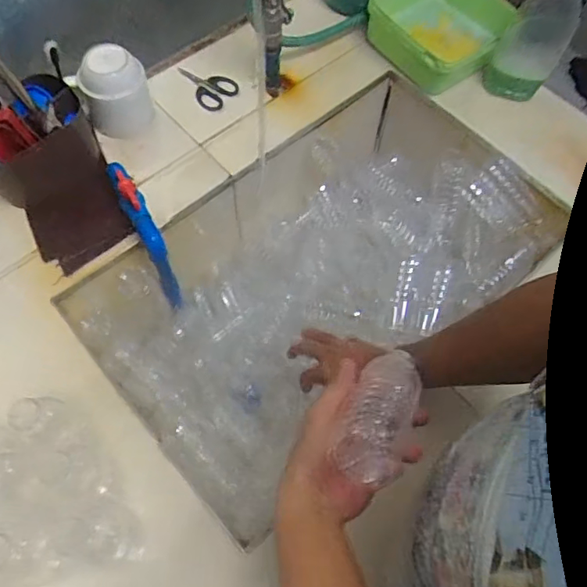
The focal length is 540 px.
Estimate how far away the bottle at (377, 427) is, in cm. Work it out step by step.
Endpoints: (401, 349), (360, 485)
Actual span ≈ 12.4 cm
Span in the image = √((401 − 360)² + (485 − 349)²) = 142 px
Distance from the camera = focal length × actual span / span in the image = 540 × 12.4 / 142 = 47.2 cm
